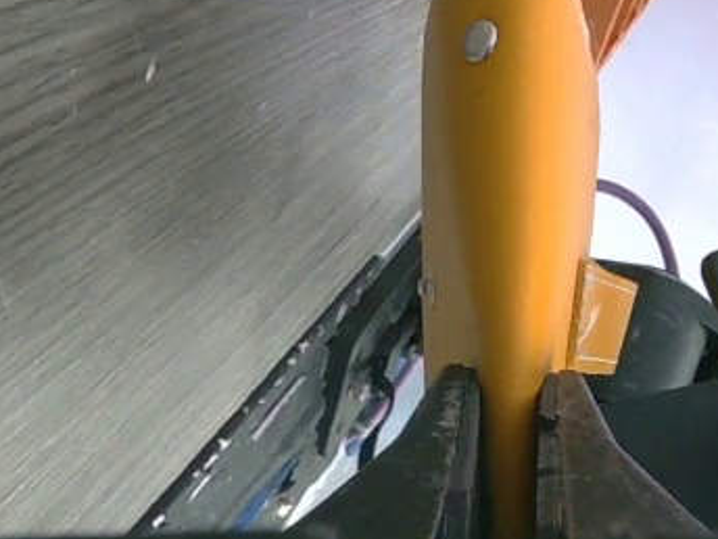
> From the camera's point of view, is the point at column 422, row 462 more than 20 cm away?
nope
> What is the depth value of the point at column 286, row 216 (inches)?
9.8 in
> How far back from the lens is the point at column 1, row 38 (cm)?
12.1 cm
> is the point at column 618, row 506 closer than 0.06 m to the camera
nope
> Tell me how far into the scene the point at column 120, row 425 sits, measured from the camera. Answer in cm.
20.3 cm
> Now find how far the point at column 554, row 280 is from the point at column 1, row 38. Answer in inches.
3.1 in
